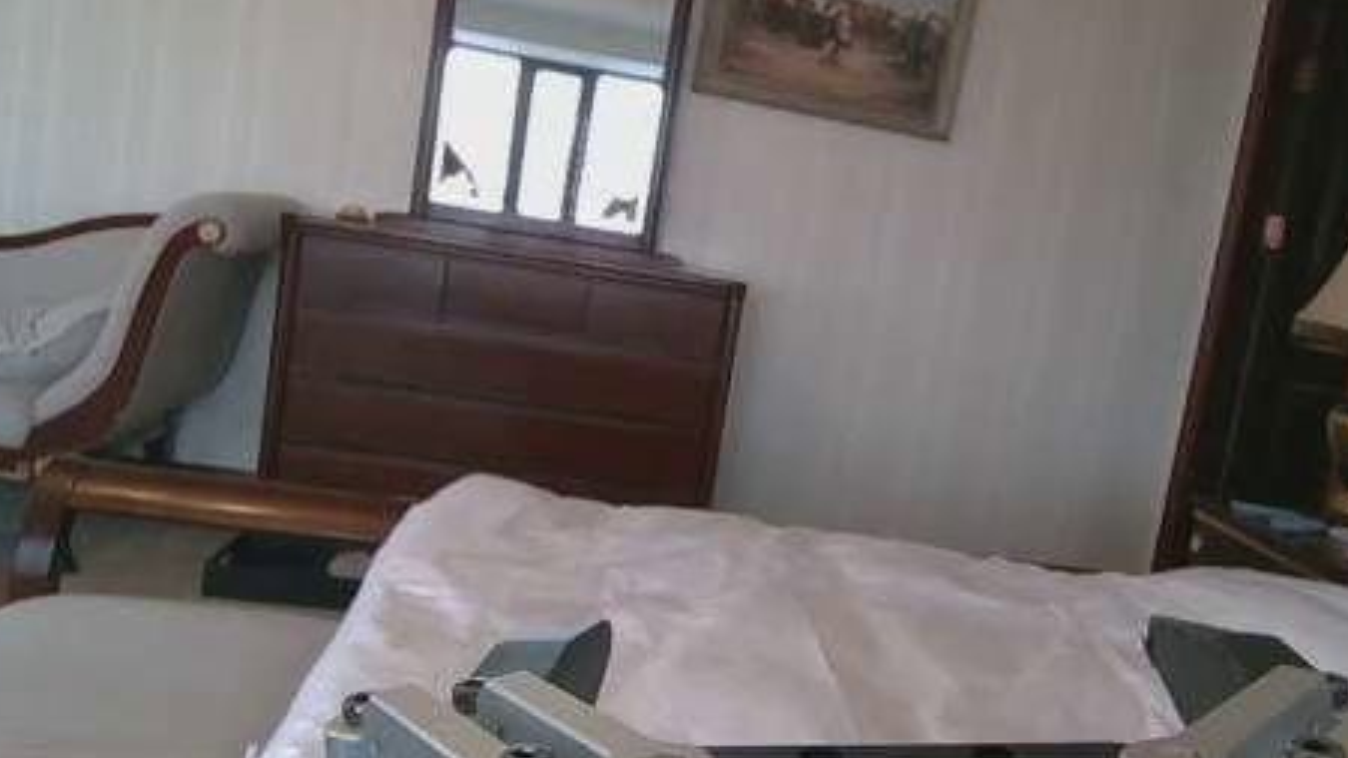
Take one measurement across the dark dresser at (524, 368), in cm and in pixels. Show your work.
True size ≈ 113.2 cm
Edges: (278, 344), (725, 389)
Apparent size = √((725 - 278)² + (389 - 344)²) = 449 px
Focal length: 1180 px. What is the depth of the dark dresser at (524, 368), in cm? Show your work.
Distance from the camera = focal length × true size / apparent size = 1180 × 113.2 / 449 = 297.5 cm
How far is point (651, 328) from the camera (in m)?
3.11
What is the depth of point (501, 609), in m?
1.17
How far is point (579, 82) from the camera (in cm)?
341.0
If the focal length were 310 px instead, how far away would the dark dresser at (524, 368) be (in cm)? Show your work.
Distance from the camera = focal length × true size / apparent size = 310 × 113.2 / 449 = 78.2 cm
